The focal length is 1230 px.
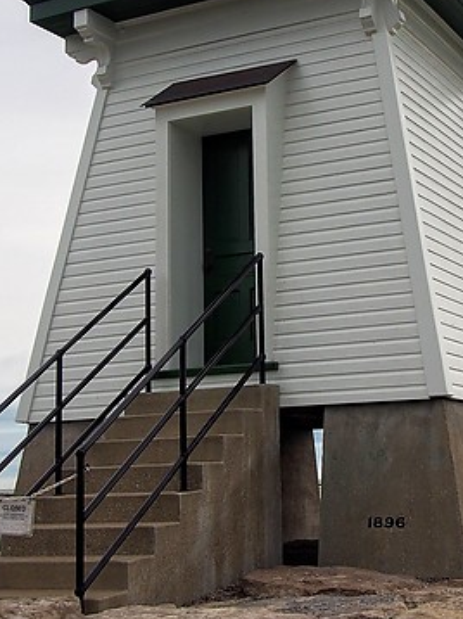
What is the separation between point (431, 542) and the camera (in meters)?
9.29

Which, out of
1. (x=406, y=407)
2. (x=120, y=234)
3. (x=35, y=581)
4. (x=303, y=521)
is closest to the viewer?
(x=35, y=581)

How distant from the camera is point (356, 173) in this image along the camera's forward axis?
34.0ft

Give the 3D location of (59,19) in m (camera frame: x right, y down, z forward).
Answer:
(-1.68, -2.81, 11.89)

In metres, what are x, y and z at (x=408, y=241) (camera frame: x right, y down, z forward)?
(1.43, -0.55, 9.93)

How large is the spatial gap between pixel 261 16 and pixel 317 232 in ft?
7.24

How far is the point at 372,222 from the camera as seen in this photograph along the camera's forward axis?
10172 mm

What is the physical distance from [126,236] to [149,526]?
3930mm

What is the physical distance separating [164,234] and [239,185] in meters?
0.95

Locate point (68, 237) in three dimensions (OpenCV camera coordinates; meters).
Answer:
(-1.57, -0.69, 11.95)

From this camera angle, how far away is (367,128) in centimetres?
1039

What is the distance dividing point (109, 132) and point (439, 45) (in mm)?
3355

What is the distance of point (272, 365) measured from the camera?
1033 centimetres

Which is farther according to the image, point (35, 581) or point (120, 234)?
point (120, 234)

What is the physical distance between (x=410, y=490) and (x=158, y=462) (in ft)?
6.26

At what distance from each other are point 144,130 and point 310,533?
581 centimetres

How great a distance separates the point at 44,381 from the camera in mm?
11728

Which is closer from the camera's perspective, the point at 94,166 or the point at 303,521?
the point at 94,166

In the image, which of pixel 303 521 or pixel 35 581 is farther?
pixel 303 521

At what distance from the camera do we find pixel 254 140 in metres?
10.7

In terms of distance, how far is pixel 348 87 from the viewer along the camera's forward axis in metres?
10.6

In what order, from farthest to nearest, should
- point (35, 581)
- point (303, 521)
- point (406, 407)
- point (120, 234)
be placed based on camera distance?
point (303, 521)
point (120, 234)
point (406, 407)
point (35, 581)

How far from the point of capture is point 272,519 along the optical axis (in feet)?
32.4
